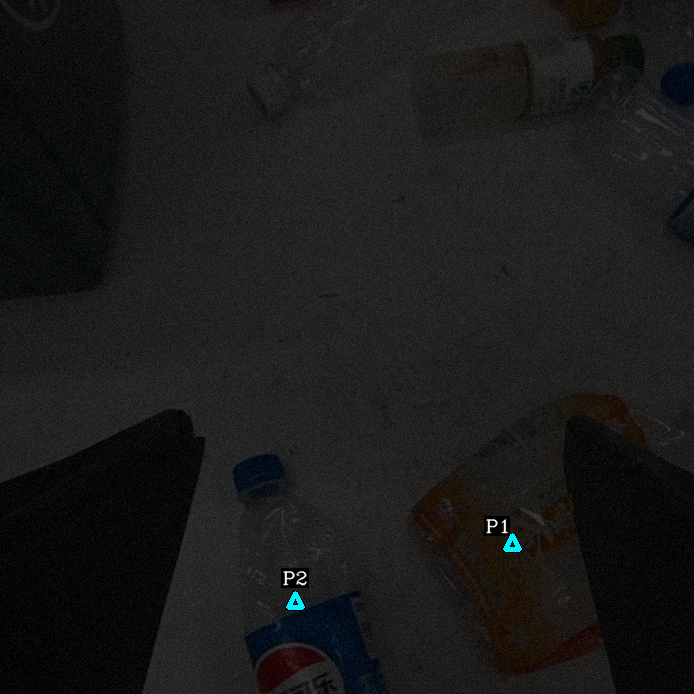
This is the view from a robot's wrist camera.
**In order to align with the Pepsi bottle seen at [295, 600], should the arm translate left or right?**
left

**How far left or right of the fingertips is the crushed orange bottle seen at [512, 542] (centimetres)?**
right: 6 cm

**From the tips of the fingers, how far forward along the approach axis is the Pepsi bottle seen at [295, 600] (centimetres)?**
3 cm

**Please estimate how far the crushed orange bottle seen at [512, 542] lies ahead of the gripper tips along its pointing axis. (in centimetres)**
5 cm

